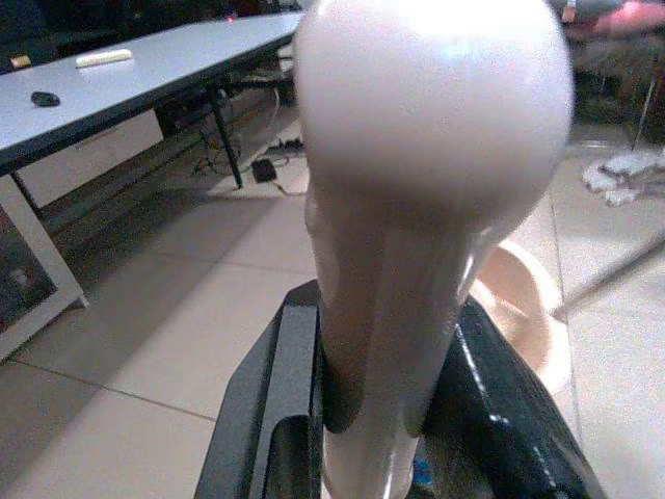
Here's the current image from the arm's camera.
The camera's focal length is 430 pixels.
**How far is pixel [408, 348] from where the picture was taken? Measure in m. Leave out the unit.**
0.058

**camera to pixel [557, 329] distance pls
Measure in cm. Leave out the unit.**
49.0

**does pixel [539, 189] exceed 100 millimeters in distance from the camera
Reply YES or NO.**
NO

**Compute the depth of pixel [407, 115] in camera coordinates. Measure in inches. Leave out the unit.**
1.9

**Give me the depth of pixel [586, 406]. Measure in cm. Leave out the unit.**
80.0

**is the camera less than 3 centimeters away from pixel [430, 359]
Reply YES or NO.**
NO

